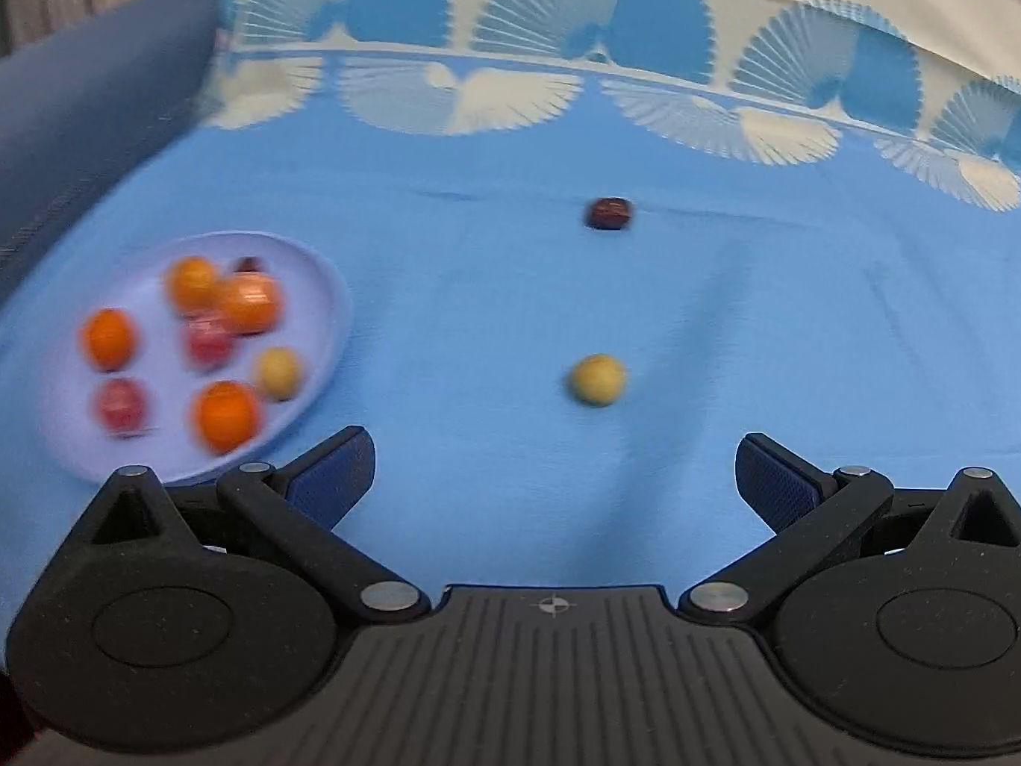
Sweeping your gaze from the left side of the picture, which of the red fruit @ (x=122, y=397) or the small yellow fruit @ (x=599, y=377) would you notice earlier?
the red fruit

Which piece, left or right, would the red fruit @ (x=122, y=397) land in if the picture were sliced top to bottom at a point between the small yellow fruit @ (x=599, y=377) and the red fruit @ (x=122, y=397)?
left

